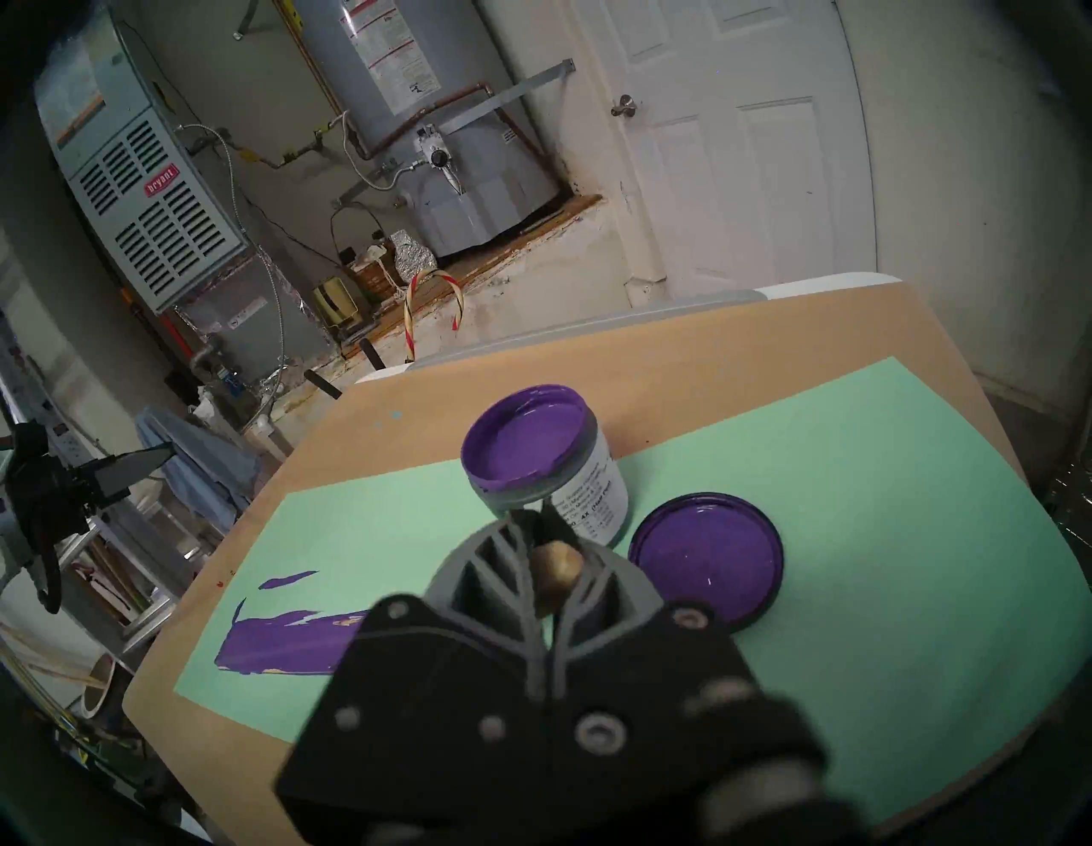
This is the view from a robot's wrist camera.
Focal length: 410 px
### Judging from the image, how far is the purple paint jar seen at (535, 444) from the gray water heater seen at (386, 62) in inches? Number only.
63.5

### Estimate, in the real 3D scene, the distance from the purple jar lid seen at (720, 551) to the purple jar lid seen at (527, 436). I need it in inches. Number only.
4.4

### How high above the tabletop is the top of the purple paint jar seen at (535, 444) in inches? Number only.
3.0

